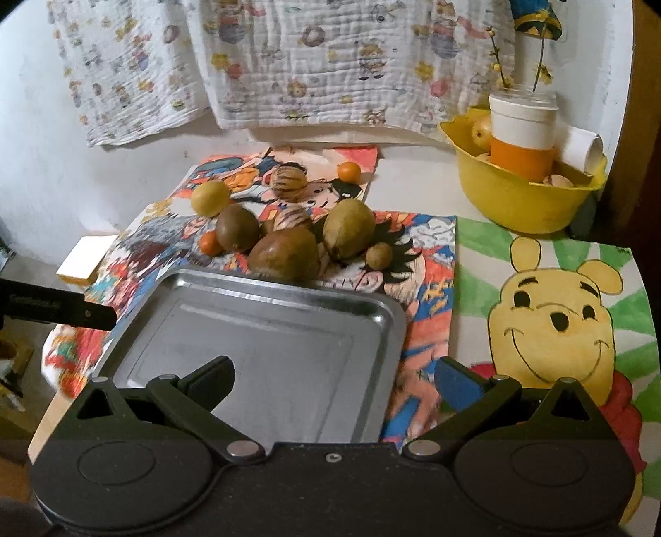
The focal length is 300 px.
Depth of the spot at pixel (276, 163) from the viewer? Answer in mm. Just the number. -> 524
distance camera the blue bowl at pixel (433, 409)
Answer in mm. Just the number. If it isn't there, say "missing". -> missing
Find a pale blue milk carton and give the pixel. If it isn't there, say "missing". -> missing
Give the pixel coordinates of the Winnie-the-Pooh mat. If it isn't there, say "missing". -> (554, 331)
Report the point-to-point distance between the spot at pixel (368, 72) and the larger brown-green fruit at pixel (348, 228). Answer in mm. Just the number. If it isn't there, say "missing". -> 246
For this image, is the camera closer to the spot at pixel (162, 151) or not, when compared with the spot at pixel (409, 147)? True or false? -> False
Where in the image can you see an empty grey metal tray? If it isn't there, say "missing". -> (256, 327)
